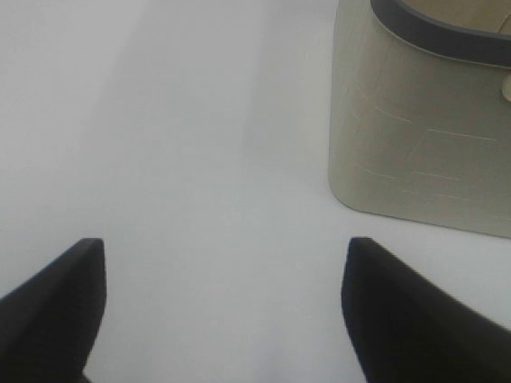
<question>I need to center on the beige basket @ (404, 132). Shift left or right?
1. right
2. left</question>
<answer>1</answer>
